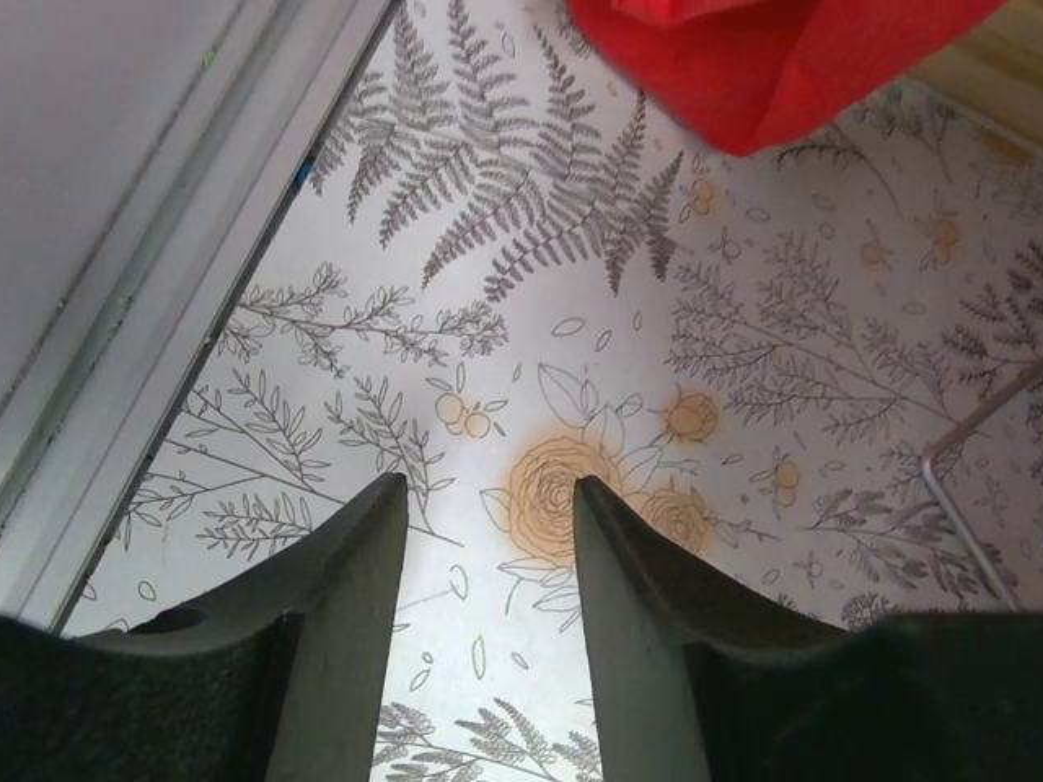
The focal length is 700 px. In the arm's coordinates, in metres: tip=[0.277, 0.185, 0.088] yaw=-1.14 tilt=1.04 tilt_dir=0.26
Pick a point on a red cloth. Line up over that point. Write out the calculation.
Red cloth: pixel (786, 57)
Going straight down, the gripper lands at: (426, 493)
Offset right in the image ≈ 0.094 m
Offset up in the image ≈ 0.127 m
Image right, in the arm's axes = (cos(yaw), sin(yaw)) = (cos(-1.14), sin(-1.14)) = (0.418, -0.909)
Image up, in the arm's axes = (-sin(yaw), cos(yaw)) = (0.909, 0.418)
Move = offset right × image right + offset up × image up = 0.094 × (0.418, -0.909) + 0.127 × (0.909, 0.418) = (0.155, -0.032) m
New position = tip + move = (0.277, 0.185) + (0.155, -0.032) = (0.432, 0.153) m
Length of the move = √(0.155² + (-0.032)²) = 0.158 m
Lined up already (within 0.02 m)? 0.158 ≥ 0.02, so no
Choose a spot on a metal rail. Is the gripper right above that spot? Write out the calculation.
Metal rail: pixel (134, 359)
Going straight down, the gripper lands at: (426, 493)
Offset right in the image ≈ -0.084 m
Offset up in the image ≈ 0.037 m
Image right, in the arm's axes = (cos(yaw), sin(yaw)) = (cos(-1.14), sin(-1.14)) = (0.418, -0.909)
Image up, in the arm's axes = (-sin(yaw), cos(yaw)) = (0.909, 0.418)
Move = offset right × image right + offset up × image up = -0.084 × (0.418, -0.909) + 0.037 × (0.909, 0.418) = (-0.001, 0.092) m
New position = tip + move = (0.277, 0.185) + (-0.001, 0.092) = (0.276, 0.277) m
Length of the move = √((-0.001)² + 0.092²) = 0.092 m
Lined up (within 0.02 m)? 0.092 ≥ 0.02, so no
